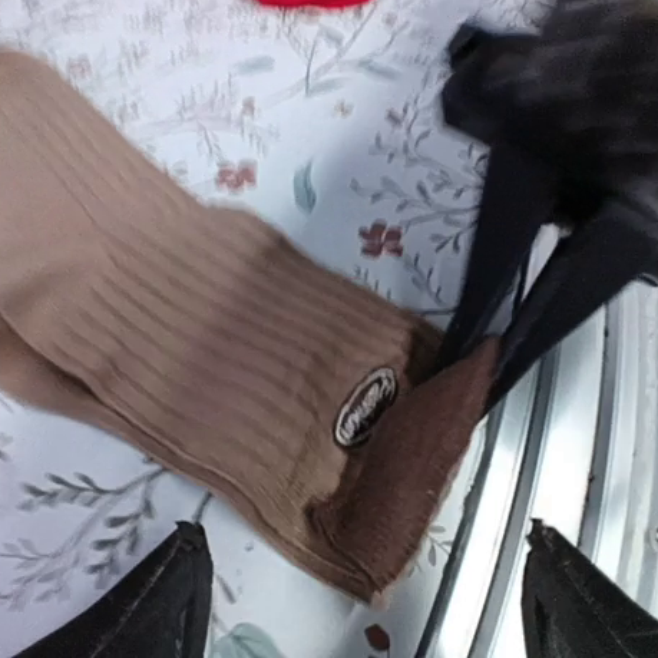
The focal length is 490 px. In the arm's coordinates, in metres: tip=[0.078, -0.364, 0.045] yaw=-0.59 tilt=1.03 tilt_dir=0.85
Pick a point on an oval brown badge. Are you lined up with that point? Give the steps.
Oval brown badge: at (373, 396)
Going straight down, the gripper lands at: (346, 560)
Gap right in the image: about 0.008 m
Gap up in the image: about 0.047 m
Image right, in the arm's axes = (cos(yaw), sin(yaw)) = (cos(-0.59), sin(-0.59)) = (0.831, -0.556)
Image up, in the arm's axes = (-sin(yaw), cos(yaw)) = (0.556, 0.831)
Move = gap right * image right + gap up * image up = 0.008 * (0.831, -0.556) + 0.047 * (0.556, 0.831) = (0.033, 0.035) m
Goal = tip + move = (0.078, -0.364) + (0.033, 0.035) = (0.111, -0.329) m
Distance to move = sqrt(0.033^2 + 0.035^2) = 0.048 m
Lined up (within 0.02 m)? 0.048 >= 0.02, so no
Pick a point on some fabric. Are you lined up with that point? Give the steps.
Fabric: at (156, 317)
Going straight down, the gripper lands at: (346, 560)
Gap right in the image: about -0.059 m
Gap up in the image: about 0.066 m
Image right, in the arm's axes = (cos(yaw), sin(yaw)) = (cos(-0.59), sin(-0.59)) = (0.831, -0.556)
Image up, in the arm's axes = (-sin(yaw), cos(yaw)) = (0.556, 0.831)
Move = gap right * image right + gap up * image up = -0.059 * (0.831, -0.556) + 0.066 * (0.556, 0.831) = (-0.012, 0.088) m
Goal = tip + move = (0.078, -0.364) + (-0.012, 0.088) = (0.066, -0.276) m
Distance to move = sqrt((-0.012)^2 + 0.088^2) = 0.089 m
Lined up (within 0.02 m)? 0.089 >= 0.02, so no
